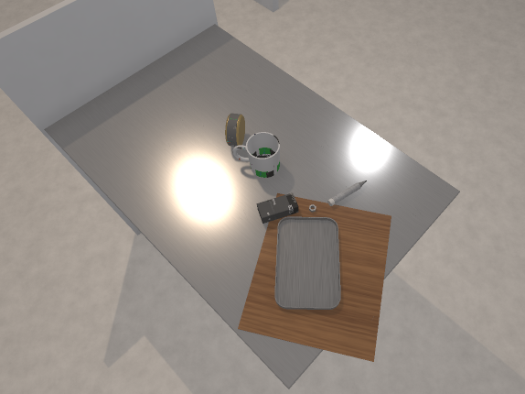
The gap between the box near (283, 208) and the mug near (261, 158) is 0.081 metres.
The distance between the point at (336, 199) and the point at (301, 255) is 0.168 metres.
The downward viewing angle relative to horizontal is 59°.
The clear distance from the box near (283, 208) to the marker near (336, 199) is 0.078 metres.
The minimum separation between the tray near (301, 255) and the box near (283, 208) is 0.008 metres.
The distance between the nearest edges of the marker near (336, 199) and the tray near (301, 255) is 0.037 metres.
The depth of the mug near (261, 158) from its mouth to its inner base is 0.081 metres.
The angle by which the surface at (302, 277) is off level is 0°.
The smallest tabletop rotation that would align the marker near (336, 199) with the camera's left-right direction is 32°.
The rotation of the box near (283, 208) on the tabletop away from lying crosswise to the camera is 17°.
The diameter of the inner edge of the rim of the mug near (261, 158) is 0.077 metres.
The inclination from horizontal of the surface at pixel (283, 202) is 0°.
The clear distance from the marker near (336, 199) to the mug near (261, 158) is 0.158 metres.
